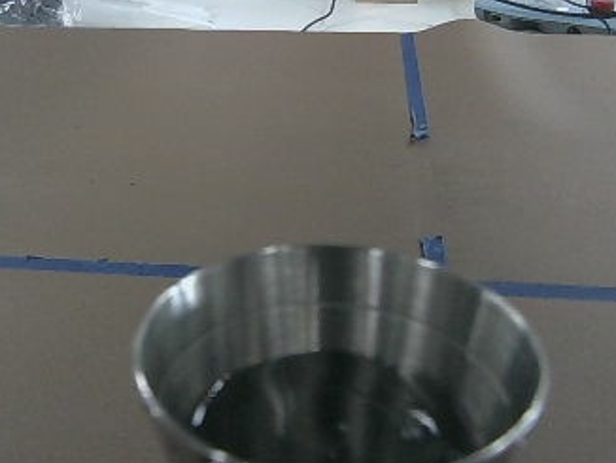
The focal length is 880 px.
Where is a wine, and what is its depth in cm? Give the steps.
Position in the image: (335, 420)
Edges: (198, 405), (458, 422)
Size in pixels = √((458 − 198)² + (422 − 405)²) = 261 px
Actual size ≈ 3.4 cm
Distance = focal length × actual size / size in pixels = 880 × 3.4 / 261 = 11.5 cm
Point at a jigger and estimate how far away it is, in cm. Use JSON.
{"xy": [335, 352], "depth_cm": 12.3}
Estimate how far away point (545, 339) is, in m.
0.306
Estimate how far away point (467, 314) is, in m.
0.116
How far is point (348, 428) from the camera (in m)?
0.121
